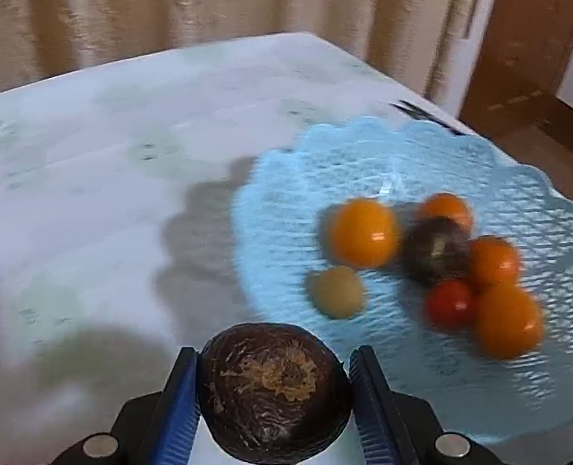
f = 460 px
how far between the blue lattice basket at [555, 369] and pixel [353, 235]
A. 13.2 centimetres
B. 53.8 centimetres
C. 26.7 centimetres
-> A
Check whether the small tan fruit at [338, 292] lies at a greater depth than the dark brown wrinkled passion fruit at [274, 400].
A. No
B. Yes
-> B
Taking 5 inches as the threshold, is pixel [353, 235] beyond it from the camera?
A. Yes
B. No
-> A
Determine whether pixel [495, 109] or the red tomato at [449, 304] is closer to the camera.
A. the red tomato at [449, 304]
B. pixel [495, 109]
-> A
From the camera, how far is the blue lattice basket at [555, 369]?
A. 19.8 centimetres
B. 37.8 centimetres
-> A
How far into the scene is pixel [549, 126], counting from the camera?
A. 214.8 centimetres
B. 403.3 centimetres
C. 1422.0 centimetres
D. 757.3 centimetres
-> A
